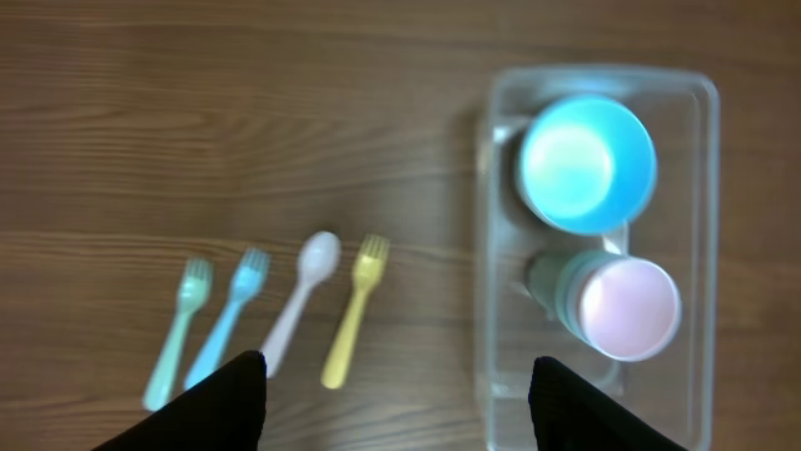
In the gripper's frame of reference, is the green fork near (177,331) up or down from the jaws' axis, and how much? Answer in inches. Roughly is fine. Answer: Down by 8 inches
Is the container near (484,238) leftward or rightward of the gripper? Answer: Right
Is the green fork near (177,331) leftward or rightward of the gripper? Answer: Left
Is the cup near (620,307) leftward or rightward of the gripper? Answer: Right
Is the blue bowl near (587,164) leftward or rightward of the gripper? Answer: Right
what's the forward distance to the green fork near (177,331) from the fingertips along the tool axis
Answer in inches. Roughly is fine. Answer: Approximately 10 inches
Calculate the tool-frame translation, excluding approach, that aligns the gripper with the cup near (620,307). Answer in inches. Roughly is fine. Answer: Right by 6 inches, then down by 4 inches
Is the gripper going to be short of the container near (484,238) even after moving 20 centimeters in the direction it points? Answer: Yes
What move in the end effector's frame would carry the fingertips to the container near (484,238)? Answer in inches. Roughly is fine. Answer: Right by 3 inches, then down by 5 inches, then forward by 12 inches
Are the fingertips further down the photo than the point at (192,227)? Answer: Yes
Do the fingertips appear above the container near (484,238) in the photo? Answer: No
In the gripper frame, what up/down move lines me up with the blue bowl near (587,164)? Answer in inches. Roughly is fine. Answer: Down by 2 inches
